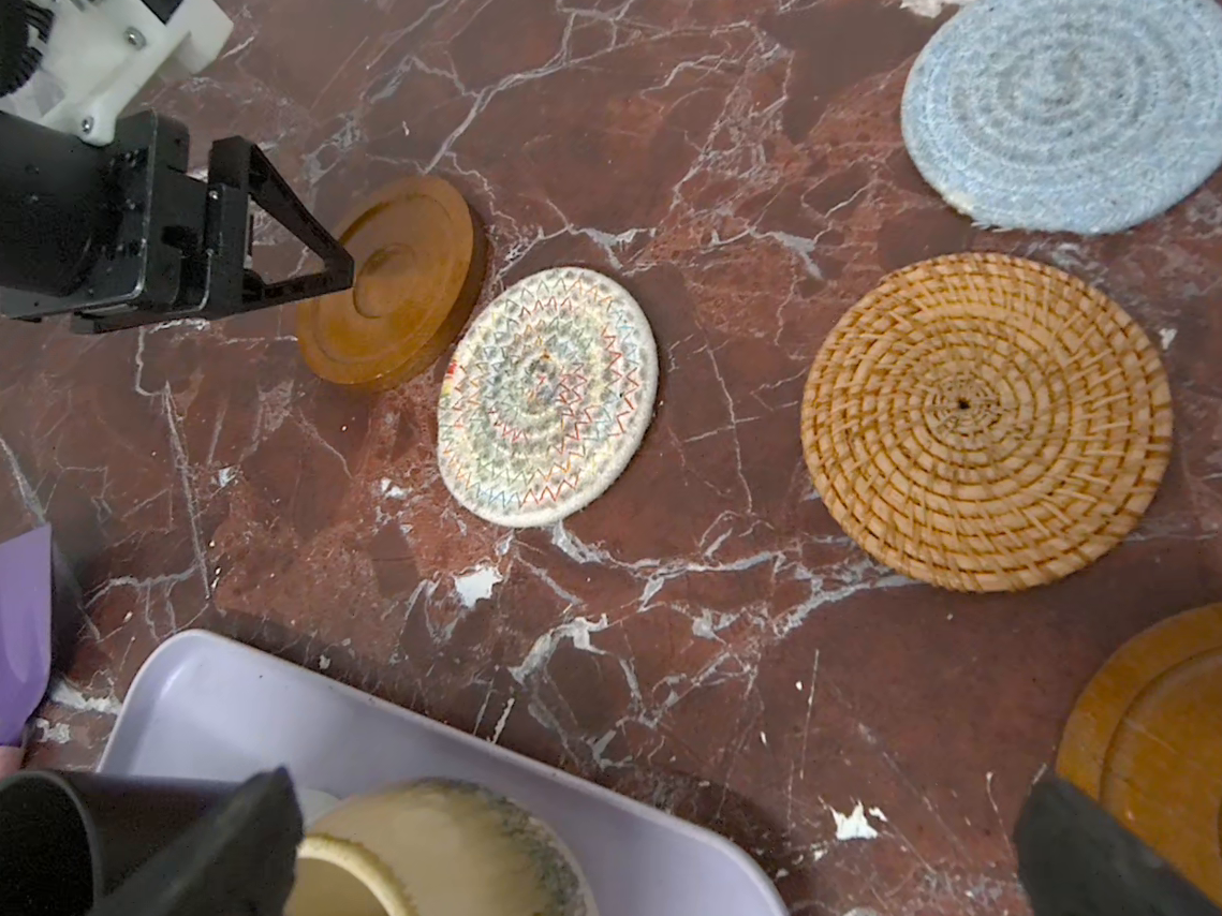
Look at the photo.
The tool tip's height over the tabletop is 15 cm.
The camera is 24 cm above the tabletop.
